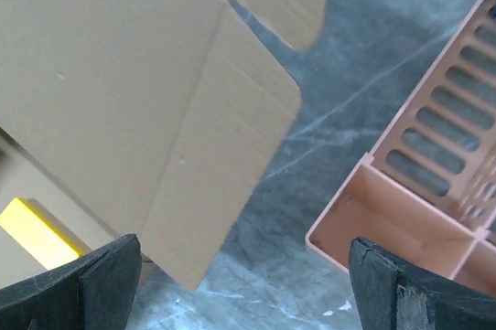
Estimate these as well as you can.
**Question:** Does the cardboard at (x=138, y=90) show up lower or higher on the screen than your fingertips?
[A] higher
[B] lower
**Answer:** [A]

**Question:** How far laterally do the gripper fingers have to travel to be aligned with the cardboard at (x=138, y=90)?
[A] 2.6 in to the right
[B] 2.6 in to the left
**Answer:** [B]

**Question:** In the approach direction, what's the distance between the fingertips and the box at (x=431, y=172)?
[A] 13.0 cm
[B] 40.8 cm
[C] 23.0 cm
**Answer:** [A]

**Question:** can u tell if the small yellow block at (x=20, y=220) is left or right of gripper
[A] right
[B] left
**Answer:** [B]

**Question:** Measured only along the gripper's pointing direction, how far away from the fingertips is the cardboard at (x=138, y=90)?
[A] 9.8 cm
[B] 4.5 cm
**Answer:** [A]

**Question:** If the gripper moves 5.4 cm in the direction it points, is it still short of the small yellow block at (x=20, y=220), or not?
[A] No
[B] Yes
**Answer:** [B]

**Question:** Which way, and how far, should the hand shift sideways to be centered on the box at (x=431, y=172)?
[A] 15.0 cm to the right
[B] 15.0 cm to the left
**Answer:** [A]

